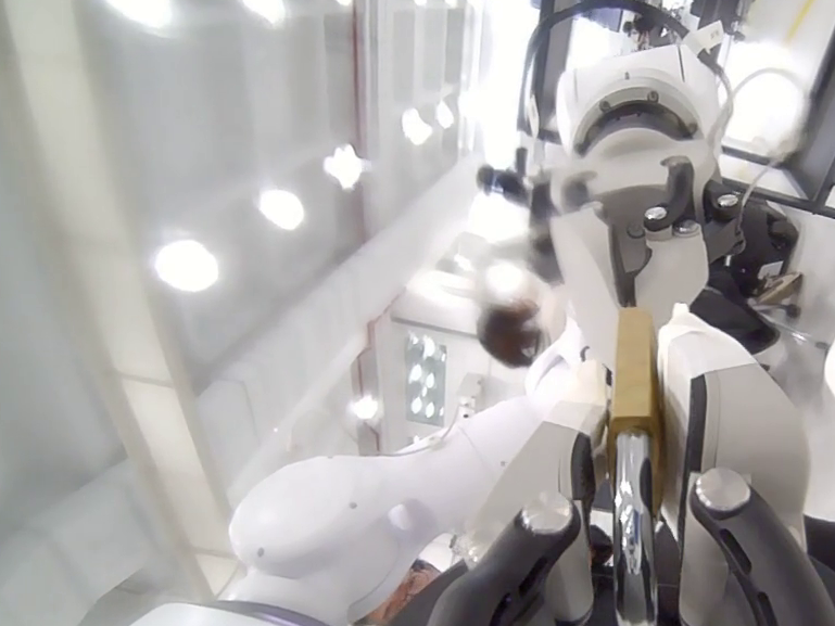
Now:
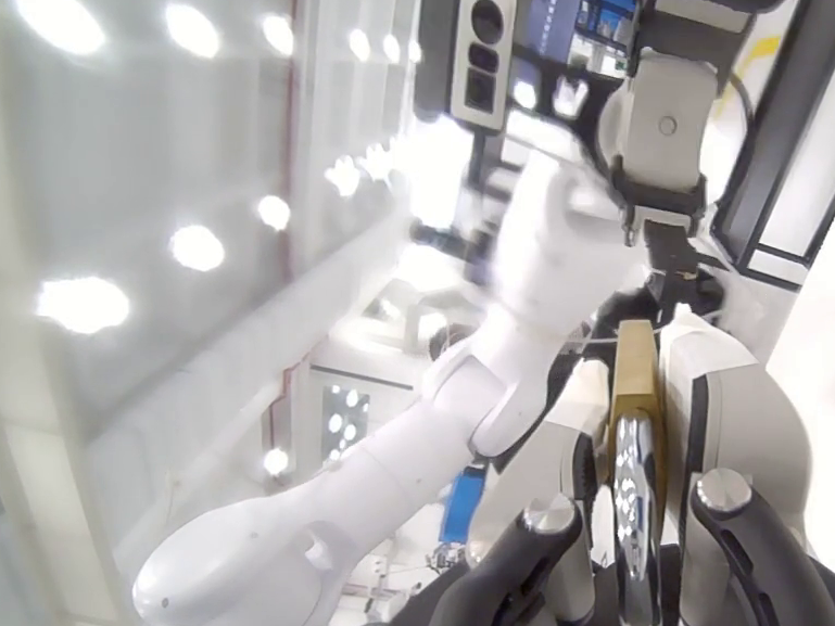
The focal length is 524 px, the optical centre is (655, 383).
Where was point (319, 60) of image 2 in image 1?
[381, 11]
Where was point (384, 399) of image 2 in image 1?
[460, 349]
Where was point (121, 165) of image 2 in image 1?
[205, 130]
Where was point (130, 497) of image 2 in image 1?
[239, 441]
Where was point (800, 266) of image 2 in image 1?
out of view
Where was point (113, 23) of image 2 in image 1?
out of view
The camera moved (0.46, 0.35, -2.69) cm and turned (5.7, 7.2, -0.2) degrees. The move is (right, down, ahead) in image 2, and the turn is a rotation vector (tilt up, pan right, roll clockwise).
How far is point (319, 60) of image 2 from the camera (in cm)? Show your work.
Same point in image 1: (381, 11)
Lens distortion: too large to triangulate
Estimated depth ≈ 419.5 cm
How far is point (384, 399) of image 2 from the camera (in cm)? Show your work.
Same point in image 1: (460, 349)
Lens distortion: small
With the camera's turn undone = (460, 349) rotated by (-5.7, -7.2, 0.2) degrees = (381, 400)
Disparity in x = 381 - 384 = -3 px, too small to triangulate
Estimated depth ≈ 535.7 cm
